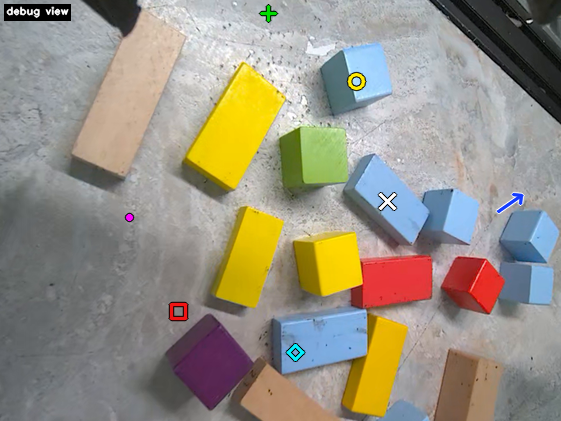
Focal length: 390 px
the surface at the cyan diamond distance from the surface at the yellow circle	15.7 cm
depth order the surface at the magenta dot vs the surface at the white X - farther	the surface at the white X
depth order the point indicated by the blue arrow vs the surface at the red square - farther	the point indicated by the blue arrow
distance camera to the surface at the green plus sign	24.7 cm
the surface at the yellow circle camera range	23.6 cm
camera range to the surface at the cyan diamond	23.4 cm
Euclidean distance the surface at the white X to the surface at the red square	14.3 cm
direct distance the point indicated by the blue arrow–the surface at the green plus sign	25.2 cm
